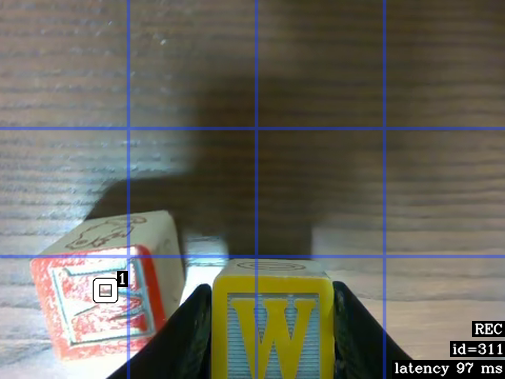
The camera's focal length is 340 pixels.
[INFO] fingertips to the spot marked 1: 1.7 inches
